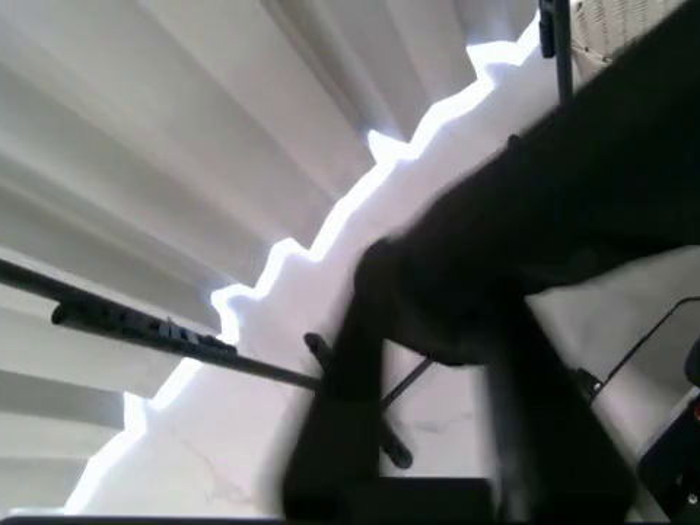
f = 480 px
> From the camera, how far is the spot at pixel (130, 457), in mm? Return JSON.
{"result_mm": 1280}
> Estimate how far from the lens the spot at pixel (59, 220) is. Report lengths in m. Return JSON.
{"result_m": 0.924}
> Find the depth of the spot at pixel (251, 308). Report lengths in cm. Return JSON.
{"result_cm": 131.2}
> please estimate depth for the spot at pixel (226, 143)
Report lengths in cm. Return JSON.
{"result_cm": 99.6}
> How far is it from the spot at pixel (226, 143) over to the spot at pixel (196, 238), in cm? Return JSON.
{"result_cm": 23.9}
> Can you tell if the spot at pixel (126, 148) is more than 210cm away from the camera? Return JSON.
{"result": false}
